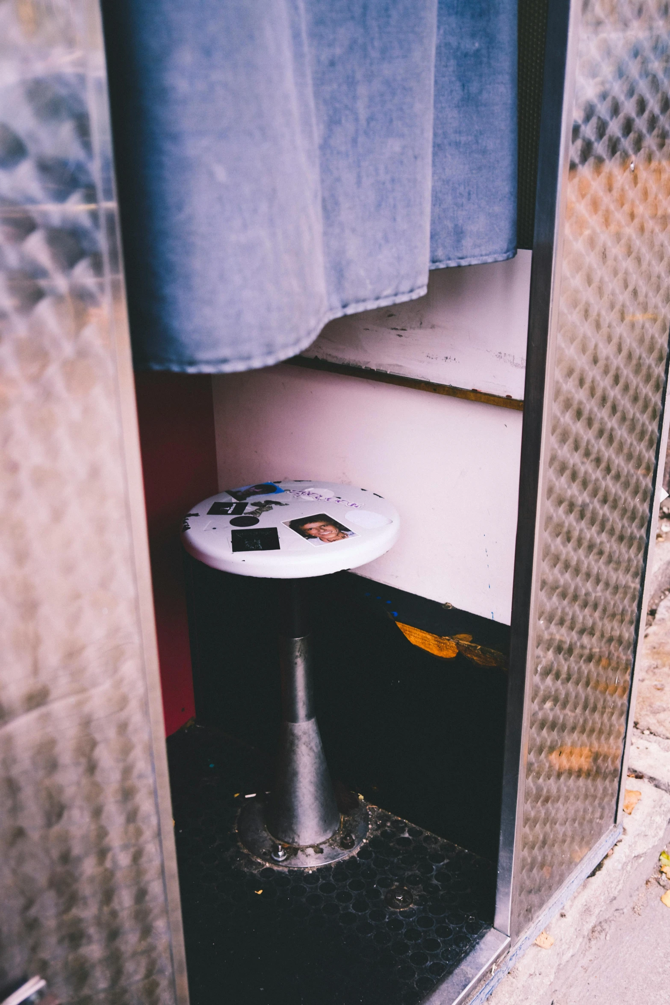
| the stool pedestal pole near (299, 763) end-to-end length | 1.5 feet |
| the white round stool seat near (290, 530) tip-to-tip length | 1.0 feet |
